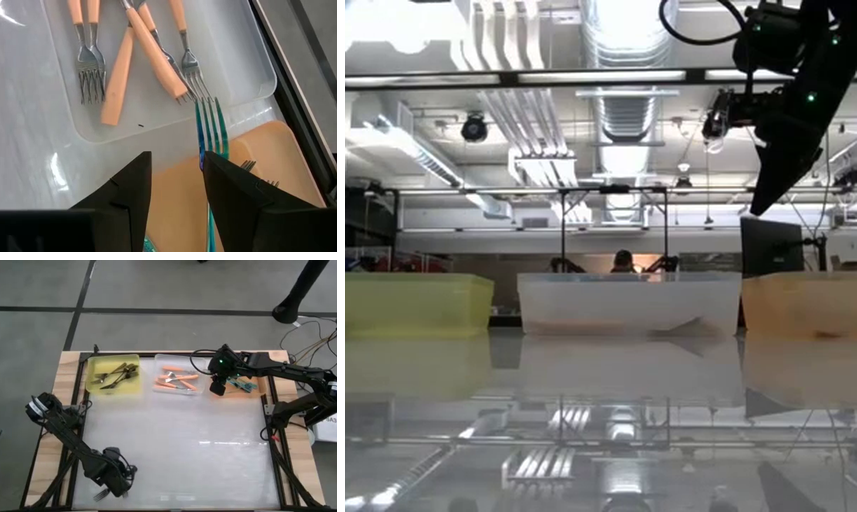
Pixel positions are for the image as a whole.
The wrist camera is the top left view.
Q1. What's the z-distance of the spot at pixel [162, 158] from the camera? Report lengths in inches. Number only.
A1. 9.8

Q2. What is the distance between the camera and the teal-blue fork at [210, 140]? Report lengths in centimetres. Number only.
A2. 19.2

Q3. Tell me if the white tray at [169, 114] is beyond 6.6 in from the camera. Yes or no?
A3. yes

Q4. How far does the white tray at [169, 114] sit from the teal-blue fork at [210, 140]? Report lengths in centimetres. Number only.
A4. 7.8

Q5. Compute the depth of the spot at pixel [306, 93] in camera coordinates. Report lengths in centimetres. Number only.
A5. 132.2

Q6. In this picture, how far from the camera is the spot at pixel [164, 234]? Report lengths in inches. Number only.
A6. 9.3

